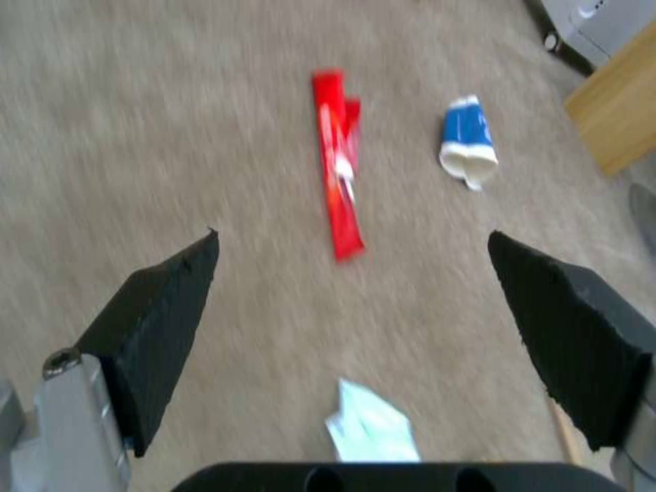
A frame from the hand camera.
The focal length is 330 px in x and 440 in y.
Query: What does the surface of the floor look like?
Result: Mottled beige-brown, like carpet
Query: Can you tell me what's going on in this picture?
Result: A gripper with two black fingers is held over a beige-brown floor scattered with a red wrapper, a crumpled blue and white cup and a pale piece of paper or tissue.
Query: how far is the blue-white cup at pixel <468, 139> from the red wrapper at pixel <339, 165> in real life
Result: 25.2 centimeters
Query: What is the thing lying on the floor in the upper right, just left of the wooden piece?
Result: A crumpled paper cup
Query: Order the blue-white cup at pixel <468, 139> and the red wrapper at pixel <339, 165> by distance to the camera: which is closest?
Result: The red wrapper
